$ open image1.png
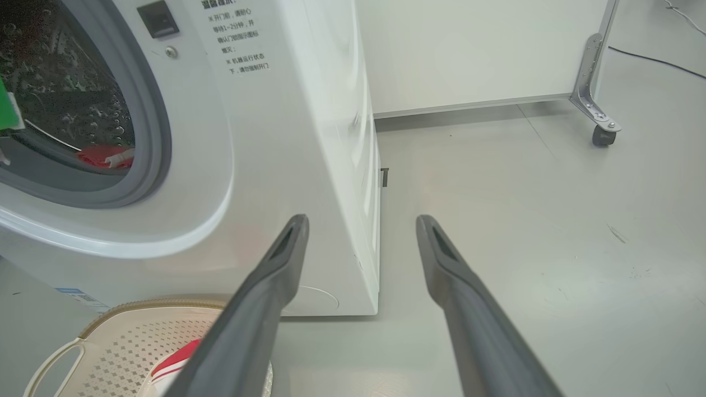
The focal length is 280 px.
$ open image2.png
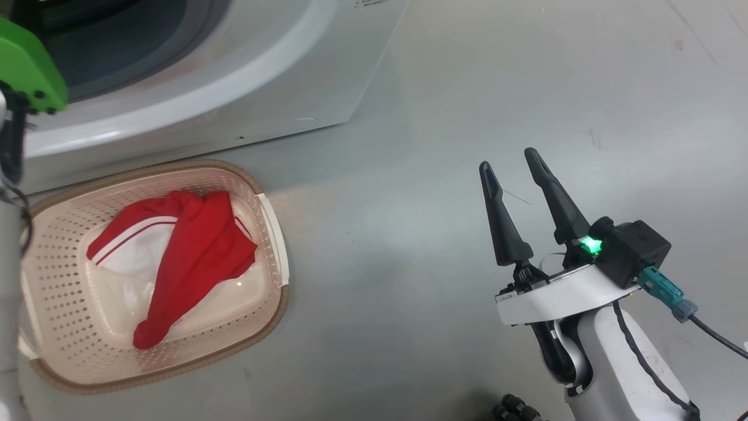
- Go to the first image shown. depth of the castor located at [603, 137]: 68.9cm
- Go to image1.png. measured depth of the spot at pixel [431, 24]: 72.2cm
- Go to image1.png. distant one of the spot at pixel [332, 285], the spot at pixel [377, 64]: the spot at pixel [377, 64]
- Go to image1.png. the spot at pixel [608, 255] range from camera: 47.9cm
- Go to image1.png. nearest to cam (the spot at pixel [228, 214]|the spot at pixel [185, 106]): the spot at pixel [185, 106]
